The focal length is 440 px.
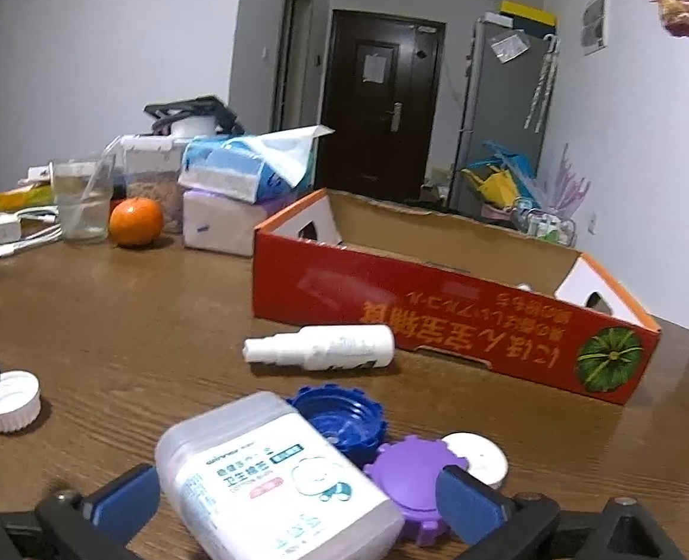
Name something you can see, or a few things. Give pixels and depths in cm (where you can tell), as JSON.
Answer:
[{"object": "translucent cotton swab box", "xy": [276, 495], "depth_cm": 13.9}, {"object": "white spray bottle", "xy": [320, 347], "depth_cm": 27.9}, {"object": "white lid", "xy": [478, 456]}, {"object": "blue cap", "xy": [341, 417], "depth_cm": 23.0}, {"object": "red cardboard box", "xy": [448, 316], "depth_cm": 31.8}, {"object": "purple cap", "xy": [412, 483], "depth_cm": 17.7}]

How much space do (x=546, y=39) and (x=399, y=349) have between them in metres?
3.084

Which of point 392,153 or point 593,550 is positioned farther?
point 392,153

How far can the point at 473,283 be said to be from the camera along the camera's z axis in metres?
0.305

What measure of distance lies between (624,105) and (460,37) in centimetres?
314.5

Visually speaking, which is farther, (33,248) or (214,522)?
(33,248)

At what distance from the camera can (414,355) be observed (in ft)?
1.082

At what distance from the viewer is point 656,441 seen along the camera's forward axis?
0.893ft

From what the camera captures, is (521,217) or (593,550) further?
(521,217)

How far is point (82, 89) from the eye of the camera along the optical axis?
2622 millimetres

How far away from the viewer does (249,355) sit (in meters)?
0.274

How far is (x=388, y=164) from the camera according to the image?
4.676 m

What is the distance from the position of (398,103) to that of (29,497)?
4789mm

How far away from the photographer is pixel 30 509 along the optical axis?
0.477 ft

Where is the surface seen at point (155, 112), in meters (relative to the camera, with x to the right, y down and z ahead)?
(-0.241, -0.234, 0.528)

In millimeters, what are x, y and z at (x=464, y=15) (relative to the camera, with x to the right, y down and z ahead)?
(1296, -2827, 3941)

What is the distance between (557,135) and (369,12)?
2.788 meters

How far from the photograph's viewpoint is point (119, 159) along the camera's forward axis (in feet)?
1.698
